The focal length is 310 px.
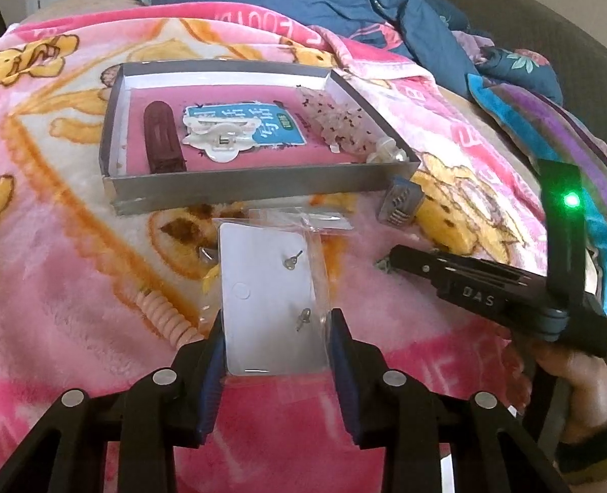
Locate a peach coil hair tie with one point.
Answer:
(167, 317)

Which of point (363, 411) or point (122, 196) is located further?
point (122, 196)

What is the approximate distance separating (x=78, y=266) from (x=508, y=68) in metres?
1.058

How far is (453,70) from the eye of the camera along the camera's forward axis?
25.07 inches

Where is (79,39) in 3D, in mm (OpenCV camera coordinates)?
(-400, -383, 364)

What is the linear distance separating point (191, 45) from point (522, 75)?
2.918ft

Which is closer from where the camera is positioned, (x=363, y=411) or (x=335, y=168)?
(x=363, y=411)

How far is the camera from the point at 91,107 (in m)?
0.276

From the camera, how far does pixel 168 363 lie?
15.9 cm

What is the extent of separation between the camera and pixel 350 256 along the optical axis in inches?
9.83

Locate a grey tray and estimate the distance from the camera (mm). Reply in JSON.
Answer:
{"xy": [248, 185], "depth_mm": 243}

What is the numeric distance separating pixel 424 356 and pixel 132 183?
247mm

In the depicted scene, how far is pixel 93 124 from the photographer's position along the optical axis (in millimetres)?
261

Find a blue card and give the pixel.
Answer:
[267,126]

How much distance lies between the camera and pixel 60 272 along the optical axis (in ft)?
0.540

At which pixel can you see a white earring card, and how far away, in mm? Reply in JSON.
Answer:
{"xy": [269, 290], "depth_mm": 114}

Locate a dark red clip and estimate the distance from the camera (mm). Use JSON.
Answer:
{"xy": [161, 144], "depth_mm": 262}

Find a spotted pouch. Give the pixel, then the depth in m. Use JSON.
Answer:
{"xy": [337, 121], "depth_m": 0.326}

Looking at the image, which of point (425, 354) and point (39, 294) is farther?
point (425, 354)

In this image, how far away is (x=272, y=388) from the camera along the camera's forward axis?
0.172 m

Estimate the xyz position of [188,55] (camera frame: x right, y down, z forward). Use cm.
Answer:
(-17.9, -30.9, 41.0)

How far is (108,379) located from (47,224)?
0.137 m

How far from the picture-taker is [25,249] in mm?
163
